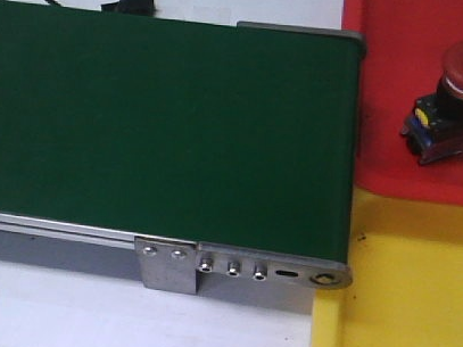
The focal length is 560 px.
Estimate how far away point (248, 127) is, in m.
0.313
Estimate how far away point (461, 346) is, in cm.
32.7
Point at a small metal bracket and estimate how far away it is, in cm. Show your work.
Location: (167, 264)
Endpoints: (139, 262), (195, 268)
Span in pixels = sqrt((195 - 139)^2 + (268 - 262)^2) = 56 px
True span ≈ 3.2 cm
Depth = focal length * true span / span in pixels = 560 * 3.2 / 56 = 32.0 cm
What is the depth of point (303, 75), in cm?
32.7
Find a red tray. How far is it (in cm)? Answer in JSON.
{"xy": [407, 32], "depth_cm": 42.6}
